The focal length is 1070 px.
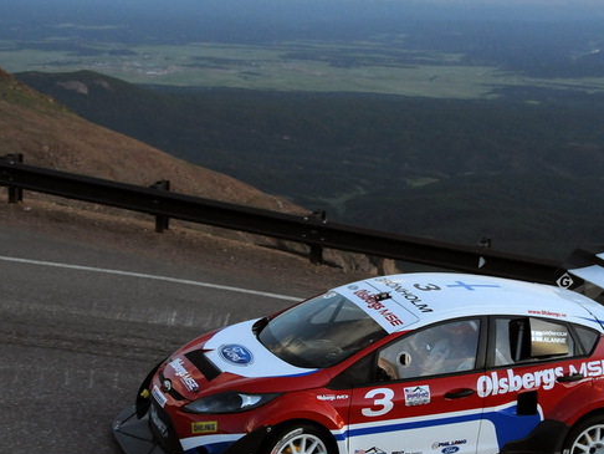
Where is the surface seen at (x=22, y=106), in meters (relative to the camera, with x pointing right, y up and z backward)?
(-8.89, 3.83, -34.72)

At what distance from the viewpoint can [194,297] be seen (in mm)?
12398

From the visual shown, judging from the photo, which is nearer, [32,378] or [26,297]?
[32,378]

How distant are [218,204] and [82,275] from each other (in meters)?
2.80

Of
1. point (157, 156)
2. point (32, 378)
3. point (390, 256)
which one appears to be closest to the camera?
point (32, 378)

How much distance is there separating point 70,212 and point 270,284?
4143 mm

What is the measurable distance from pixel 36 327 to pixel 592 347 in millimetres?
5545

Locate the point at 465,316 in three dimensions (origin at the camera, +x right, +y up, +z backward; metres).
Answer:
(1.19, -0.65, -7.69)

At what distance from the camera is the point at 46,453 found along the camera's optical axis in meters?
7.83

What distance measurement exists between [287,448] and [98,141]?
1053 inches

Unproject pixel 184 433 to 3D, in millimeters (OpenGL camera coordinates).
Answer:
(-788, -1384, -7147)

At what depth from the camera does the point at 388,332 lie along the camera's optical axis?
7.56 meters

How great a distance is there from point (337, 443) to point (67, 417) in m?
2.46

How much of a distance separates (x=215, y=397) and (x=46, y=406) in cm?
211

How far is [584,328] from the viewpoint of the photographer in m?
8.01

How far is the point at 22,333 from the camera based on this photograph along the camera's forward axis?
1047 cm

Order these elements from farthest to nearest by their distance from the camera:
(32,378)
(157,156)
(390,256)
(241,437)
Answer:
(157,156) > (390,256) > (32,378) > (241,437)

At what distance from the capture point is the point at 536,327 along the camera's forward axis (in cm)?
785

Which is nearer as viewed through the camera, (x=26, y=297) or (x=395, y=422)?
(x=395, y=422)

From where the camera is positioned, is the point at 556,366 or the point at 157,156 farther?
the point at 157,156

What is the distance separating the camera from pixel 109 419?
8.54 metres

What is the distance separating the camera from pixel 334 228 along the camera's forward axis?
14.6 metres

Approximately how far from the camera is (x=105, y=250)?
46.8ft
